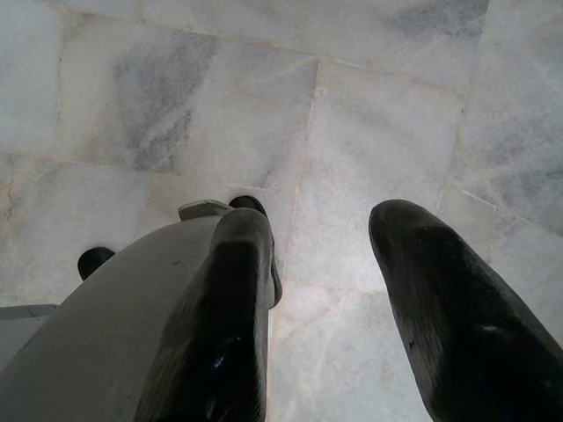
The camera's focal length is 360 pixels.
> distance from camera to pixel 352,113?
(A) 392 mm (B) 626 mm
B
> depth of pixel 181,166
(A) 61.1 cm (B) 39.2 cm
A
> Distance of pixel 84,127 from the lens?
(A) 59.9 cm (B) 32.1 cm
A
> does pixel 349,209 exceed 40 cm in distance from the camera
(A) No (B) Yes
B
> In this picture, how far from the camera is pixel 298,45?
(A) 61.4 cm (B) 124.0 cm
A
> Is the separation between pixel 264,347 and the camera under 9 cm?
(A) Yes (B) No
A
